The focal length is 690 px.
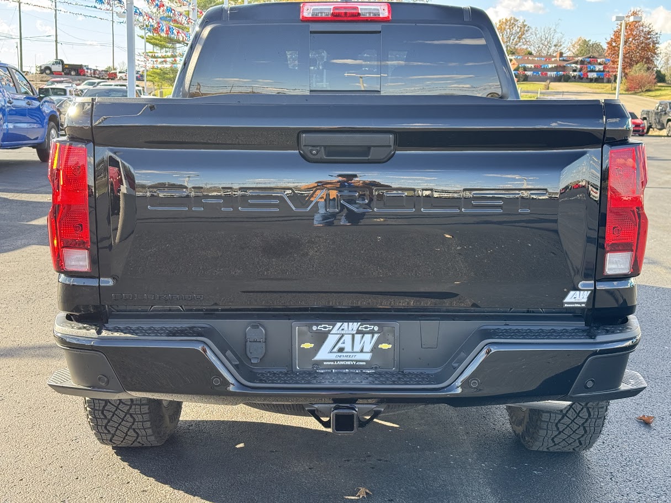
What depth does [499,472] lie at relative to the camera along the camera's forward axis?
10.9 ft

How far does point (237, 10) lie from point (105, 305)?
2.14 m

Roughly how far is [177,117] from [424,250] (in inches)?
40.9

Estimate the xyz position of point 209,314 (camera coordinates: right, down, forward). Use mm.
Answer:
(-485, 244, 2666)

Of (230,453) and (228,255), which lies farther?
(230,453)

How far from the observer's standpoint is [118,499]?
3055 mm

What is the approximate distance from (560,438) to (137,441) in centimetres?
206

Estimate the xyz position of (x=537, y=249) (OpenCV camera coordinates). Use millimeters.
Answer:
(762, -6, 2609)

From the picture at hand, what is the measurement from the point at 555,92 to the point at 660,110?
23.7m

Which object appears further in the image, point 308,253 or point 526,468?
point 526,468

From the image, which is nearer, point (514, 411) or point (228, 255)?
point (228, 255)

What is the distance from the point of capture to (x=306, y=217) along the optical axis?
2568mm

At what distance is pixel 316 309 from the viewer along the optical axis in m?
2.69

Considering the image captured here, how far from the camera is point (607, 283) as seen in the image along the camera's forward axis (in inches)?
105

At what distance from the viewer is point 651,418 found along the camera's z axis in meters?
3.95

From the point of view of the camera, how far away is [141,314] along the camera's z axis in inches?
105

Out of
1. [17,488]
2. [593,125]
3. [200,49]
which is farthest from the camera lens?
[200,49]

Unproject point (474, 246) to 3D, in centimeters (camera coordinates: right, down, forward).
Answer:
(52, -2, 261)

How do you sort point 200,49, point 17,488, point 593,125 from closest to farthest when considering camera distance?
point 593,125
point 17,488
point 200,49

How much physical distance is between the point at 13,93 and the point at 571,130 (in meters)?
14.6

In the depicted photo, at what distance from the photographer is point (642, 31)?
69.7 m

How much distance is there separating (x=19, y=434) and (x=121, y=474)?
75 centimetres

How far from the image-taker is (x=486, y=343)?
2596 millimetres
